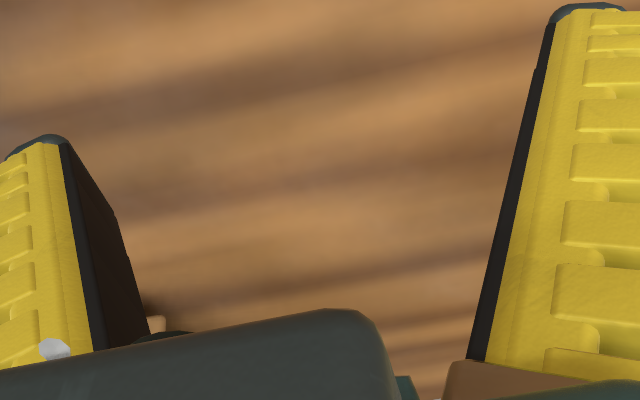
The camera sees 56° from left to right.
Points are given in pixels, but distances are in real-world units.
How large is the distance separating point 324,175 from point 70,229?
0.369 feet

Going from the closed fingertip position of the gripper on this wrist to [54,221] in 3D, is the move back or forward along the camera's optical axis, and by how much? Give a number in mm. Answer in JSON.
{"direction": "back", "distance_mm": 30}

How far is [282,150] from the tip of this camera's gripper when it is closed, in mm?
64

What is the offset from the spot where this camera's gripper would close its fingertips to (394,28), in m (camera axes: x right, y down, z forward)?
(0.025, -0.033, 0.036)

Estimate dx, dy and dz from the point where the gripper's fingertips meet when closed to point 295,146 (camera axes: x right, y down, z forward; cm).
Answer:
(-0.5, -0.1, 6.2)

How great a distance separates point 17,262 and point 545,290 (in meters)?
0.085

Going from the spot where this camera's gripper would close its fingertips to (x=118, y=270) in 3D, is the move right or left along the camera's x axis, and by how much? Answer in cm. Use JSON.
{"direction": "left", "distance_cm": 3.7}

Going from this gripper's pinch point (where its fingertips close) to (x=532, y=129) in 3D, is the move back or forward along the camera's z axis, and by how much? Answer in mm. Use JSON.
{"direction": "back", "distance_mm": 43}

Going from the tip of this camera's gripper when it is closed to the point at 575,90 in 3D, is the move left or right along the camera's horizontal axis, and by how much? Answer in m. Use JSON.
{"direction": "right", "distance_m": 0.045}

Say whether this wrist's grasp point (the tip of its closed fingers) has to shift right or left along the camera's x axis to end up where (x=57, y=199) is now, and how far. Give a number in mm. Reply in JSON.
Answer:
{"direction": "left", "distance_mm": 48}

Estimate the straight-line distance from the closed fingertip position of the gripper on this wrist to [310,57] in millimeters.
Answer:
49

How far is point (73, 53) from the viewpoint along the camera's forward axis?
180 mm

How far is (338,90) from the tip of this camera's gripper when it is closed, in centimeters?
5.3

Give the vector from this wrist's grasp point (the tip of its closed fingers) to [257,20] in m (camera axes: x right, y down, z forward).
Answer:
(-0.015, -0.035, 0.034)

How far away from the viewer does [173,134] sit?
0.199 meters

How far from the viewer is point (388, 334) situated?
27.0 centimetres

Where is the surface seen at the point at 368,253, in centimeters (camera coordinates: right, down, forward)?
(1.9, 2.1, 23.7)

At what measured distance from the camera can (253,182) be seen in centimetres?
21.3

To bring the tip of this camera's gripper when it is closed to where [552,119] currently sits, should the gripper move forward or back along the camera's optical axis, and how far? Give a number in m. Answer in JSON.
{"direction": "back", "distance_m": 0.045}
